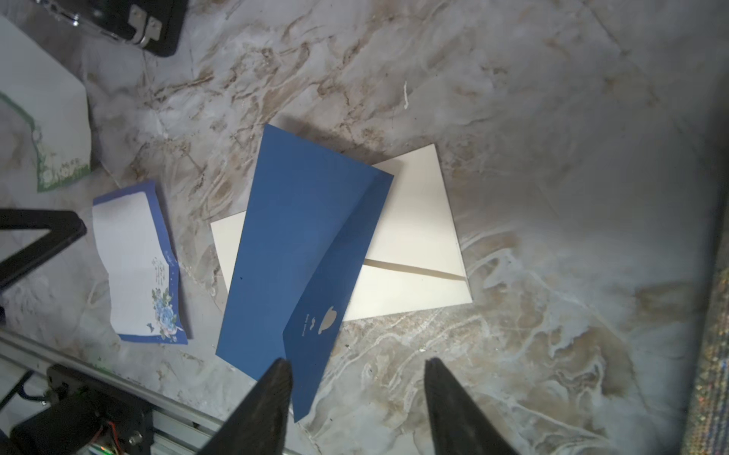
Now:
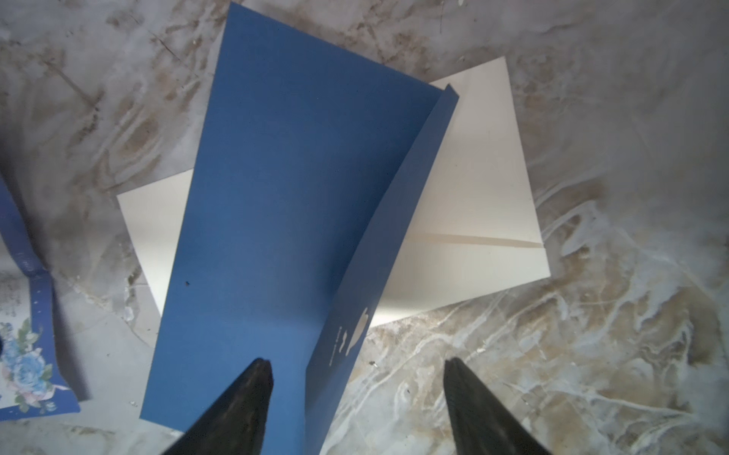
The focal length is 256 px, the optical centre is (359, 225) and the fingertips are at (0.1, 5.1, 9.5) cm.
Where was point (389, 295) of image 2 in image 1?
[358, 301]
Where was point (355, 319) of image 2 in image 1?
[322, 311]
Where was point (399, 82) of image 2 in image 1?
[357, 165]
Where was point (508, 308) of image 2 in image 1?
[442, 322]
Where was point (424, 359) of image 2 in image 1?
[381, 350]
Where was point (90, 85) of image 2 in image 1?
[201, 161]
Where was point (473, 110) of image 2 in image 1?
[413, 180]
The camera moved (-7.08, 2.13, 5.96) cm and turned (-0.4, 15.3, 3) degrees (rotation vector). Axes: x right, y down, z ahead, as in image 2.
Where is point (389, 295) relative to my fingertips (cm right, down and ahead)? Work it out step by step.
In image 1: (358, 301)
Lens distortion: small
With the camera's turn undone = (358, 301) rotated by (0.4, -15.3, -3) degrees = (292, 304)
Shift in x = 292 − 389 = -97 px
Pixels from centre = 292 − 359 = -67 px
Depth = (focal length × move right − pixels from centre × move ahead) / shift = (256 × (-7.08) − (-67) × 5.96) / (-97) = (-1812.48 − (-399.32)) / (-97) = -1413.16 / (-97) = 14.6 cm
Right of the camera ≈ 1.7 cm
Down from the camera ≈ 3.7 cm
Offset = (right, down, depth) − fingertips = (1.7, 3.7, 14.6) − (0.1, 5.1, 9.5) = (1.6, -1.4, 5.1) cm
Between the fingers? no
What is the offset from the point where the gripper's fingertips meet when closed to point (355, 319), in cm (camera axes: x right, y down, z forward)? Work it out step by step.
In image 1: (322, 311)
Lens distortion: small
With the camera's turn undone = (322, 311) rotated by (0.4, -15.3, -3) degrees = (253, 319)
Shift in x = 253 − 355 = -102 px
Pixels from centre = 253 − 359 = -106 px
Depth = (focal length × move right − pixels from centre × move ahead) / shift = (256 × (-7.08) − (-106) × 5.96) / (-102) = (-1812.48 − (-631.76)) / (-102) = -1180.72 / (-102) = 11.6 cm
Right of the camera ≈ -0.2 cm
Down from the camera ≈ 4.0 cm
Offset = (right, down, depth) − fingertips = (-0.2, 4.0, 11.6) − (0.1, 5.1, 9.5) = (-0.3, -1.1, 2.1) cm
Between the fingers? no
